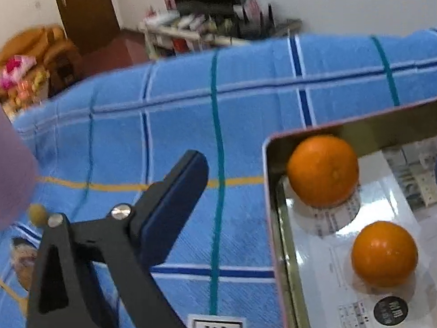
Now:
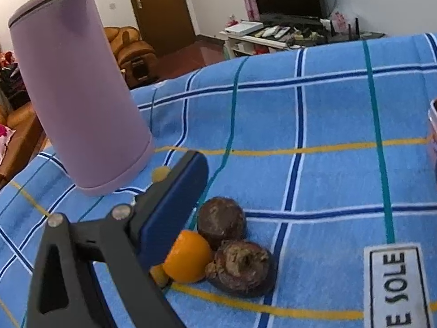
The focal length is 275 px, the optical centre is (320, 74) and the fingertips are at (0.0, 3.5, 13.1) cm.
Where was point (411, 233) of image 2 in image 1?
[236, 306]
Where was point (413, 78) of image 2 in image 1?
[265, 99]
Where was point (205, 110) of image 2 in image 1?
[69, 137]
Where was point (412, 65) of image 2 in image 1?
[265, 82]
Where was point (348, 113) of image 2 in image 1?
[193, 143]
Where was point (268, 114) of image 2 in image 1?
[119, 143]
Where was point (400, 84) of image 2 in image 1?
[249, 107]
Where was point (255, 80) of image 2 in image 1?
[108, 104]
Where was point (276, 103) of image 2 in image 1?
[125, 131]
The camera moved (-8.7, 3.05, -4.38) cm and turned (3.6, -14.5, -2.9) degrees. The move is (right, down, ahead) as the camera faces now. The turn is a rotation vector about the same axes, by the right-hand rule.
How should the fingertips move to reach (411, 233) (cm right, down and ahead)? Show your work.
Same point in image 1: (236, 306)
Lens distortion: too large to triangulate
Depth ≈ 15.5 cm
Right of the camera ≈ 6.1 cm
Down from the camera ≈ 10.7 cm
Offset = (right, down, depth) − fingertips = (6.1, 10.7, 15.5) − (0.0, 3.5, 13.1) = (6.1, 7.2, 2.4) cm
Between the fingers? no
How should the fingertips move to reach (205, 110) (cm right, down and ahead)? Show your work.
Same point in image 1: (69, 137)
Lens distortion: too large to triangulate
Depth ≈ 31.1 cm
Right of the camera ≈ -13.9 cm
Down from the camera ≈ 4.3 cm
Offset = (right, down, depth) − fingertips = (-13.9, 4.3, 31.1) − (0.0, 3.5, 13.1) = (-13.9, 0.8, 18.0) cm
Between the fingers? no
